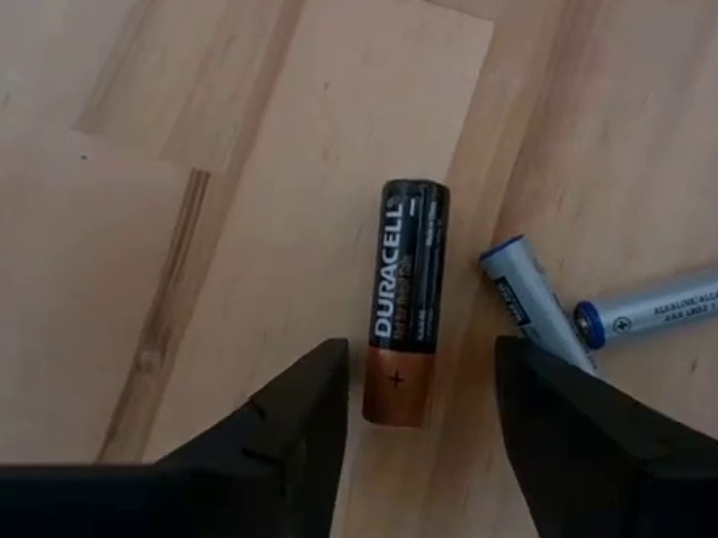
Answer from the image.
The gripper tips — how far from the copper-and-black cylindrical battery near (415,197)? Reply in plain English. roughly 3.5 cm
